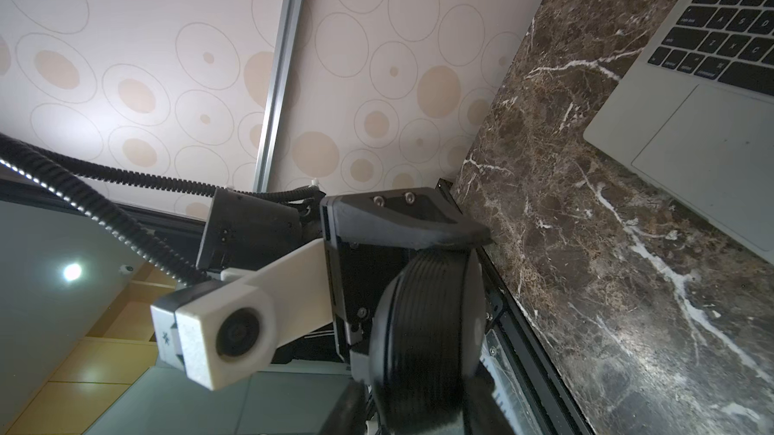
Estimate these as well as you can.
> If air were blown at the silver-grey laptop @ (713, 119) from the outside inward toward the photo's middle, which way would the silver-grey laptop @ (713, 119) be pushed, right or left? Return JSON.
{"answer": "left"}
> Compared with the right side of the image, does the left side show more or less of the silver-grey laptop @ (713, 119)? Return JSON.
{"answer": "less"}
